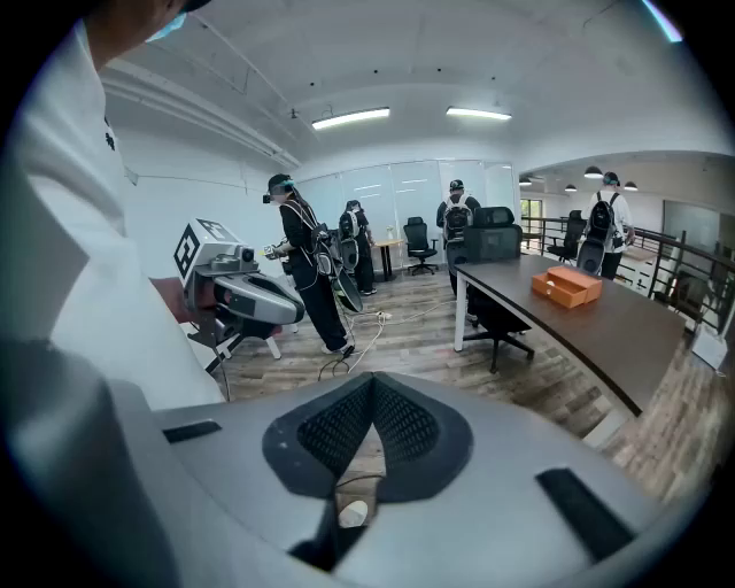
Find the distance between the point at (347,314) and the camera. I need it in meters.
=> ~2.396 m
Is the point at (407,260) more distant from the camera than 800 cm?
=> No
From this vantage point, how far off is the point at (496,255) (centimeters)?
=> ~124.5 cm
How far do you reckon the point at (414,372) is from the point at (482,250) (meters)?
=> ~1.151 m
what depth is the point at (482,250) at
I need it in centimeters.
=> ~127.4 cm
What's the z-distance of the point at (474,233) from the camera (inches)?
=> ~49.9 in
